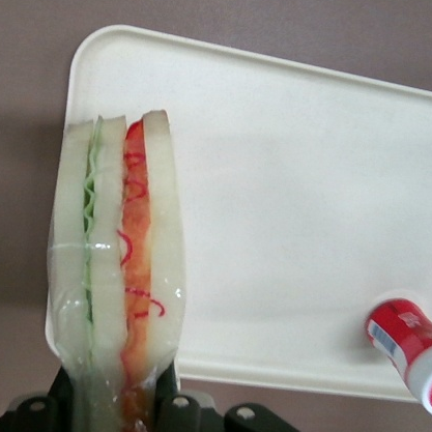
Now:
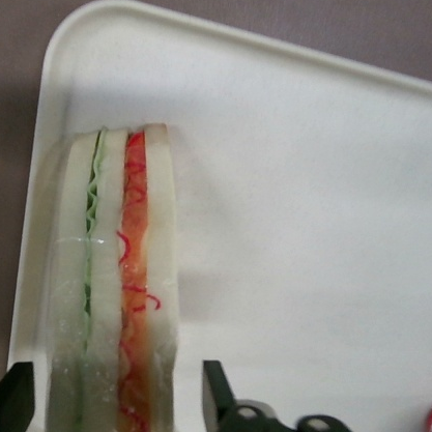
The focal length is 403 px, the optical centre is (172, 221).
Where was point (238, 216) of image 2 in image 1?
[211, 173]
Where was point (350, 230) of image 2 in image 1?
[292, 179]
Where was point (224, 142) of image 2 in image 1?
[197, 120]
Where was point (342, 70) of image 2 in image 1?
[274, 66]
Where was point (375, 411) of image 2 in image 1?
[326, 320]
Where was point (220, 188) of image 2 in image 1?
[196, 153]
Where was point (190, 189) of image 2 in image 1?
[175, 155]
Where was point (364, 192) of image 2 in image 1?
[299, 151]
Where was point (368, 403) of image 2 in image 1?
[320, 314]
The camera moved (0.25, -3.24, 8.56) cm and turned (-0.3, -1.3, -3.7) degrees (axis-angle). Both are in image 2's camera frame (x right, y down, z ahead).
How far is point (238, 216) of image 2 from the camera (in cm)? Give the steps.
Same point in image 1: (211, 173)
Lens distortion: small
Corrected for the turn = (211, 173) rotated by (0.3, 1.3, 3.7) degrees = (223, 174)
Disparity in y = 174 - 216 = -42 px
Pixels from centre = 174 - 221 = -47 px
Depth = (focal length * move down - pixels from centre * move ahead) / disparity = (403 * (-3.24) - (-47) * 8.56) / (-42) = (-1305.72 - (-402.32)) / (-42) = -903.4 / (-42) = 21.5 cm
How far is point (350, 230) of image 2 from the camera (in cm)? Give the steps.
Same point in image 1: (292, 179)
Lens distortion: small
Corrected for the turn = (292, 179) rotated by (0.3, 1.3, 3.7) degrees = (305, 185)
Disparity in x = 305 - 350 = -45 px
Pixels from centre = 305 - 172 = 133 px
Depth = (focal length * move right - pixels from centre * move ahead) / disparity = (403 * 0.25 - 133 * 8.56) / (-45) = (100.75 - 1138.48) / (-45) = -1037.73 / (-45) = 23.1 cm
